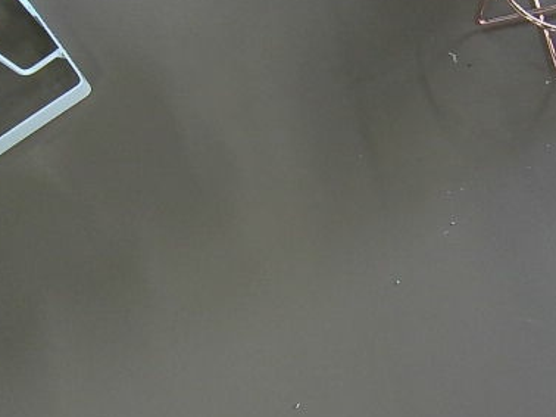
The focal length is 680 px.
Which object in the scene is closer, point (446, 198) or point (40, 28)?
point (446, 198)

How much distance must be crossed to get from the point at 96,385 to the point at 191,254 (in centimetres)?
9.2

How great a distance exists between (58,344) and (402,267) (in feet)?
0.675

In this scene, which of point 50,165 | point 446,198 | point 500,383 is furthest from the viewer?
point 50,165

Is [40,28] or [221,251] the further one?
[40,28]

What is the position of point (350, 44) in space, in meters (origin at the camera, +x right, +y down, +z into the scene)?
(0.046, -0.103, 0.436)

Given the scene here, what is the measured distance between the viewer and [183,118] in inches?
17.12

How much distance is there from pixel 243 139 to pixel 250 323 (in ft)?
0.370

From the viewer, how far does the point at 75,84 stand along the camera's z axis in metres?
0.444

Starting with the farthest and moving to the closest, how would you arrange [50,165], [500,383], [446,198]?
[50,165], [446,198], [500,383]

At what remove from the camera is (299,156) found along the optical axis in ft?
1.387

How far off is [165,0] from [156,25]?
18 millimetres

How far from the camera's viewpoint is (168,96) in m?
0.439

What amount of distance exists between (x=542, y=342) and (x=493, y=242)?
65 mm

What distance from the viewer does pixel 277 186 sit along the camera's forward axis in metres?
0.420

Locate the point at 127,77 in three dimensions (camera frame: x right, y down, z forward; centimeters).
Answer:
(-9.3, -8.1, 44.4)

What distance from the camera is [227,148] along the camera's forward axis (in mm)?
428

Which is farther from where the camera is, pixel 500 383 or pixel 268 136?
pixel 268 136

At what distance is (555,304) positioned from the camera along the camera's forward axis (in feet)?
1.276

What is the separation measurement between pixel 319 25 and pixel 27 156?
0.648 feet

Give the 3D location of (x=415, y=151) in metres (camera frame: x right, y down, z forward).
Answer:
(0.085, -0.036, 0.417)

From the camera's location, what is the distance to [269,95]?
433mm

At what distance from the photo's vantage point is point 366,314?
39.8 centimetres
